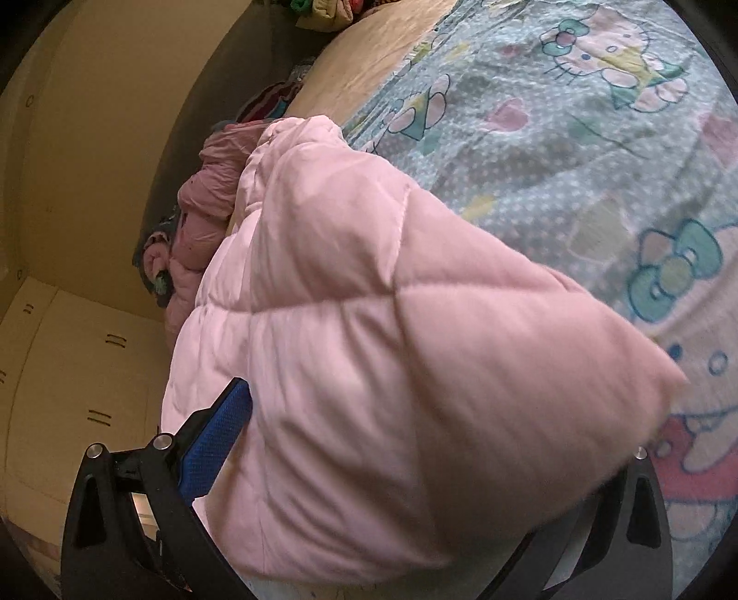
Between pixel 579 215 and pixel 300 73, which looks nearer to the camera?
pixel 579 215

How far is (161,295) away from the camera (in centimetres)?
127.6

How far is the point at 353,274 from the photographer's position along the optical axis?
2.45 inches

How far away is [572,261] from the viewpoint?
0.082 metres

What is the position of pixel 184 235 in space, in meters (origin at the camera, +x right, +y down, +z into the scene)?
(-0.849, -0.319, 1.097)

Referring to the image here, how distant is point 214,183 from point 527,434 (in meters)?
1.227

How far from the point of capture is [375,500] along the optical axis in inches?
2.06

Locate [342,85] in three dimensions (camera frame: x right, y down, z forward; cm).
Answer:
(-4.5, -41.4, 41.9)

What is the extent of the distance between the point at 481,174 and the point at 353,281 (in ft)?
0.350

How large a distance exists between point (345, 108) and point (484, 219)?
35.3cm

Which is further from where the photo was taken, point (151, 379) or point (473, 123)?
point (151, 379)

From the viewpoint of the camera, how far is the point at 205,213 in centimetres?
103.2

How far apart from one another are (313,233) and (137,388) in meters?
2.648

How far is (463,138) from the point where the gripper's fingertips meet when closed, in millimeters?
146

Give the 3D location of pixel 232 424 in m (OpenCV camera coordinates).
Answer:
(-0.047, 0.042, 0.085)

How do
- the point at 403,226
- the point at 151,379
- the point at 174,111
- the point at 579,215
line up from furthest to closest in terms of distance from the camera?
the point at 151,379
the point at 174,111
the point at 579,215
the point at 403,226

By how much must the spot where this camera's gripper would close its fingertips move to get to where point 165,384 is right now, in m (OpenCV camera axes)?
(-1.775, 0.674, 1.836)

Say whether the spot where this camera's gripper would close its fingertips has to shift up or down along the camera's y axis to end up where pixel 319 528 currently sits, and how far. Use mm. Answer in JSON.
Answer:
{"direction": "down", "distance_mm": 24}

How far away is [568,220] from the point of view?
85mm

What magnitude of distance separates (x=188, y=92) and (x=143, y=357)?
2205mm

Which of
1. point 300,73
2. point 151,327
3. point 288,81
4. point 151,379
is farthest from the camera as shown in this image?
point 151,327

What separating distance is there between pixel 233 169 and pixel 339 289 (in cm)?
114.9

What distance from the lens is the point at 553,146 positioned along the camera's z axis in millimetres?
93

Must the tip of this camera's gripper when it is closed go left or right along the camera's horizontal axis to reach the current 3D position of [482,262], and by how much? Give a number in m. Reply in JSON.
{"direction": "right", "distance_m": 0.021}

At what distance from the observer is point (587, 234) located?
0.078 m

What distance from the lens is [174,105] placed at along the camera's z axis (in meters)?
1.182
